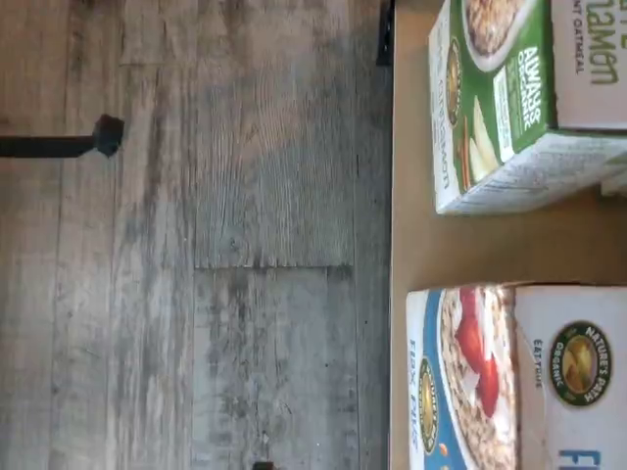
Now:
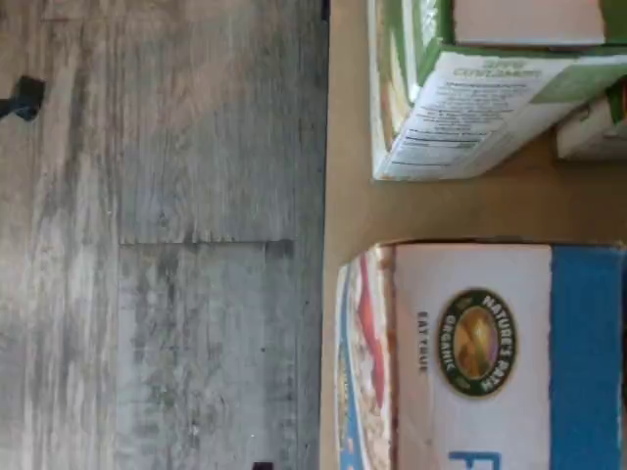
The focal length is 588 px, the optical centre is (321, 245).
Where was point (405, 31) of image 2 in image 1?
[495, 104]
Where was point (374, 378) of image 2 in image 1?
[480, 392]
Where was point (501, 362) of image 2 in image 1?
[599, 379]
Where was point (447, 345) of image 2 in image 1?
[557, 366]
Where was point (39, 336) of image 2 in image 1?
[122, 352]
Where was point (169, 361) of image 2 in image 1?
[241, 375]
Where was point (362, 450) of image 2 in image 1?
[463, 453]
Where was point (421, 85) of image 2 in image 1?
[518, 152]
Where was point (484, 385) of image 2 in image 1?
[586, 397]
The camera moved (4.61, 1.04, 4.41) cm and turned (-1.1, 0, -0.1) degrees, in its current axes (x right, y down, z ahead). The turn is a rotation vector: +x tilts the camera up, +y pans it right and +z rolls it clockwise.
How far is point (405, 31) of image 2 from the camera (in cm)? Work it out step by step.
In image 1: (495, 104)
Lens distortion: small
With the camera's turn undone = (495, 104) rotated by (1.1, 0, 0.1) degrees = (496, 92)
Shift in x = 496 - 405 = 91 px
Pixels from centre = 496 - 321 = 175 px
Depth = (focal length × move right - pixels from centre × move ahead) / shift = (588 × 4.61 - 175 × 4.41) / 91 = (2710.68 - 771.75) / 91 = 1938.93 / 91 = 21.3 cm
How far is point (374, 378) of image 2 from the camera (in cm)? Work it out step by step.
In image 1: (480, 392)
Lens distortion: small
With the camera's turn undone = (480, 392) rotated by (1.1, 0, 0.1) degrees = (479, 380)
Shift in x = 479 - 374 = 105 px
Pixels from centre = 479 - 321 = 158 px
Depth = (focal length × move right - pixels from centre × move ahead) / shift = (588 × 4.61 - 158 × 4.41) / 105 = (2710.68 - 696.78) / 105 = 2013.9 / 105 = 19.2 cm
